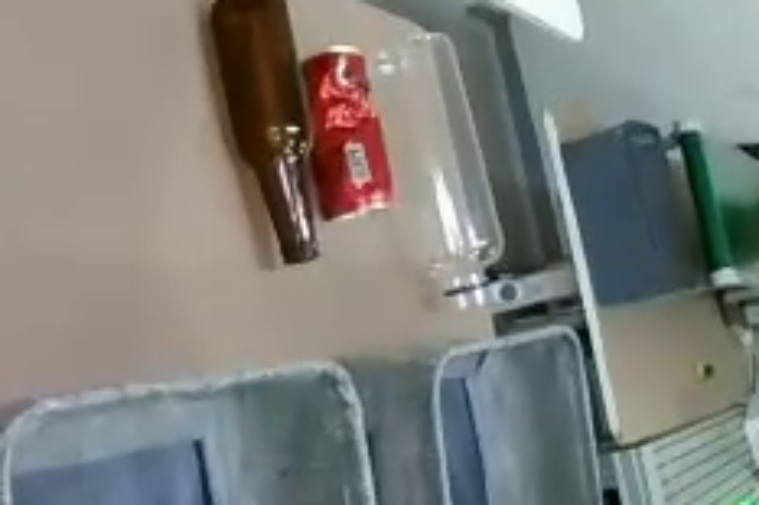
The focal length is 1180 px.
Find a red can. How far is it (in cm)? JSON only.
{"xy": [340, 131], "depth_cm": 87.6}
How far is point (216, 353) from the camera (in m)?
0.757
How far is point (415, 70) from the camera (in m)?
1.120
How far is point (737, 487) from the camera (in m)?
2.437
